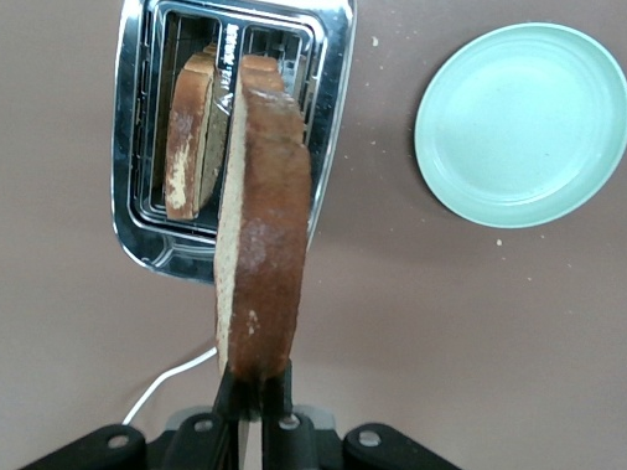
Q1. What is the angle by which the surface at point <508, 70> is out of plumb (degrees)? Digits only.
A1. 87

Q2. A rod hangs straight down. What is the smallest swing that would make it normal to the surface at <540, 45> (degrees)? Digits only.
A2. 24

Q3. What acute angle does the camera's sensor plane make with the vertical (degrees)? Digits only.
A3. 67

